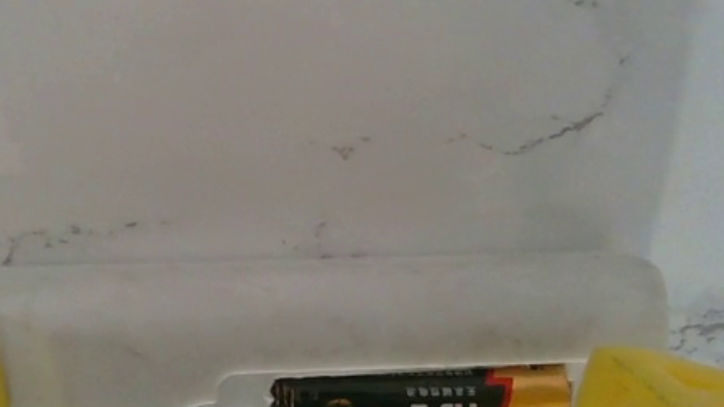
> If the batteries at pixel x=417, y=406 were moved to the other side of the remote control at pixel x=91, y=343, which way would it travel in the picture, right or left?
left
> Sweeping your eyes right to left across the picture, which one do you see second, the remote control at pixel x=91, y=343 or the batteries at pixel x=417, y=406?
the remote control
